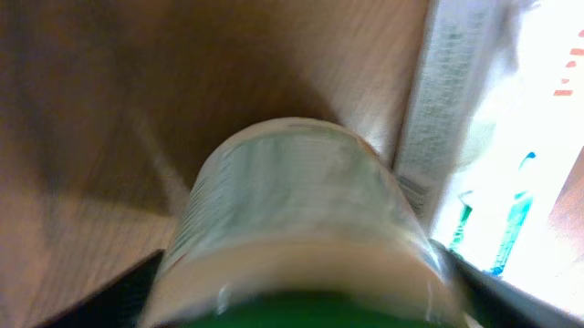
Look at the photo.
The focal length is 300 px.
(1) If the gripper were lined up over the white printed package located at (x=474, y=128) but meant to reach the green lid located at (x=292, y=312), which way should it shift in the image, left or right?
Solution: left
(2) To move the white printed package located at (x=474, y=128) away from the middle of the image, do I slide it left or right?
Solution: right
